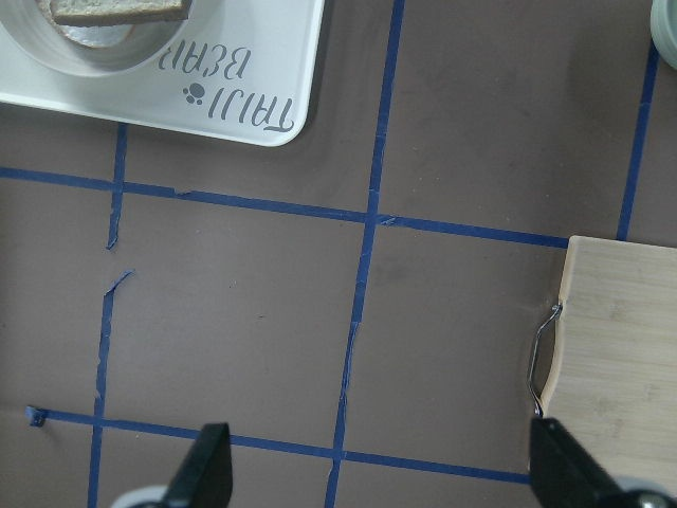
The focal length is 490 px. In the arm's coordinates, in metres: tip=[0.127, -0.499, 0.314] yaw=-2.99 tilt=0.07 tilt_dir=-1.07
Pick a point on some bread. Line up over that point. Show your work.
Bread: pixel (78, 15)
Where the gripper would land: (362, 300)
Error right in the picture ≈ -0.230 m
Error up in the picture ≈ 0.250 m
Picture right, in the arm's axes = (cos(yaw), sin(yaw)) = (cos(-2.99), sin(-2.99)) = (-0.989, -0.151)
Picture up, in the arm's axes = (-sin(yaw), cos(yaw)) = (0.151, -0.989)
Move = error right × picture right + error up × picture up = -0.230 × (-0.989, -0.151) + 0.250 × (0.151, -0.989) = (0.265, -0.213) m
Goal = tip + move = (0.127, -0.499) + (0.265, -0.213) = (0.392, -0.712) m
Length of the move = √(0.265² + (-0.213)²) = 0.340 m
Lined up before moving (within 0.02 m)? 0.340 ≥ 0.02, so no
